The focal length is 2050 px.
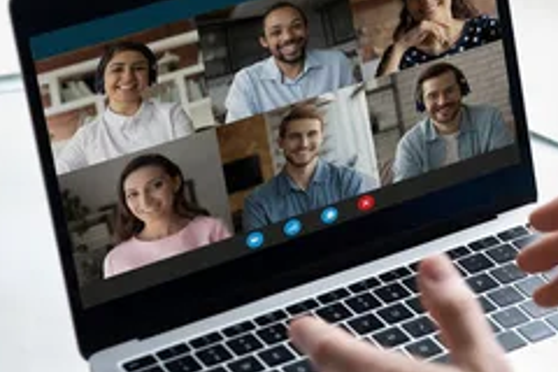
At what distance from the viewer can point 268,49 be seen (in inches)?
52.2

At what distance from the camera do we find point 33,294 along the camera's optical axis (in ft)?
4.76

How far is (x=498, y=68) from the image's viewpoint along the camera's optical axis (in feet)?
4.55

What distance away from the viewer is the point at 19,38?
1.26 m

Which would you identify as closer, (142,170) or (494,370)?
(494,370)

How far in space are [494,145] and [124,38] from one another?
0.27 metres

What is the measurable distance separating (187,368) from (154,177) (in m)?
0.12

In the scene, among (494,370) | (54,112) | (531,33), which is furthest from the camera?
(531,33)

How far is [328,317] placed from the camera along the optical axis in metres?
1.31

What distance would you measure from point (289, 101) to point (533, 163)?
194 mm

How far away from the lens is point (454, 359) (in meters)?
1.04

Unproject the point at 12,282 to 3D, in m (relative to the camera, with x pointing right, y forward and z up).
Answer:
(-0.19, 1.47, -0.07)

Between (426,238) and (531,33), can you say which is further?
(531,33)

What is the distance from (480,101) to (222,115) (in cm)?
19

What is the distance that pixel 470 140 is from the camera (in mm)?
1380

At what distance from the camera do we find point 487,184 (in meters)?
1.39

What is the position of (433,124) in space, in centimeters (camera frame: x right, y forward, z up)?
(10, 137, 4)

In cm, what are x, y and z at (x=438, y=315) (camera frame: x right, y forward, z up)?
(8, 105, -7)

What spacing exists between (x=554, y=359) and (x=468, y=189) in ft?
0.55

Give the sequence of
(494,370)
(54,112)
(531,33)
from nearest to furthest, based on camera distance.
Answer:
(494,370) < (54,112) < (531,33)

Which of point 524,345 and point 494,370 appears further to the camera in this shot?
point 524,345

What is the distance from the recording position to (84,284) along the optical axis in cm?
129

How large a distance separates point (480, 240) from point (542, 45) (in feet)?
4.29
